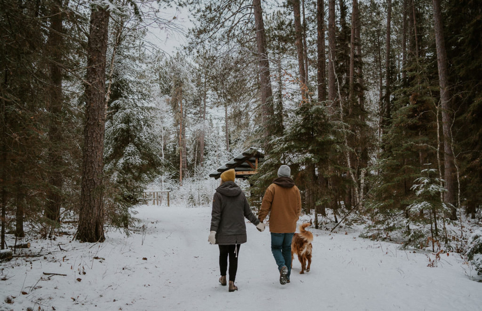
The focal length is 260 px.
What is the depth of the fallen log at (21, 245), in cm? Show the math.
Opposite edges: (13, 247), (30, 244)
Real size ≈ 35.7 cm
Apparent size = √((30 - 13)² + (247 - 244)²) = 17 px
Distance from the camera = focal length × real size / apparent size = 260 × 35.7 / 17 = 546.0 cm
